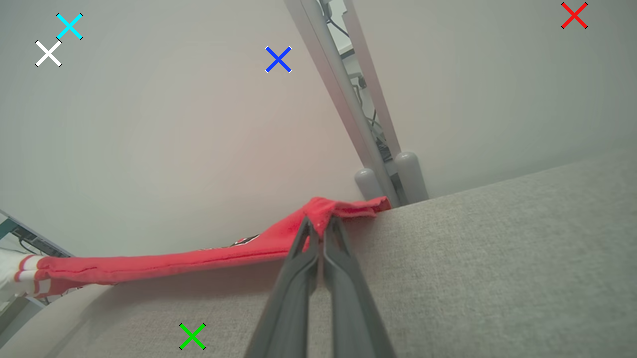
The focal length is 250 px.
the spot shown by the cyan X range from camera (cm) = 35.4
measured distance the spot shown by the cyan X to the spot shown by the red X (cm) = 68.0
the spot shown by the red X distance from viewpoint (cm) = 25.1
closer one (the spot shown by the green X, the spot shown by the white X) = spot shown by the green X
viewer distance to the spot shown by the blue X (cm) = 34.2
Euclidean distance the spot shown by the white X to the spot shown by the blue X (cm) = 40.2
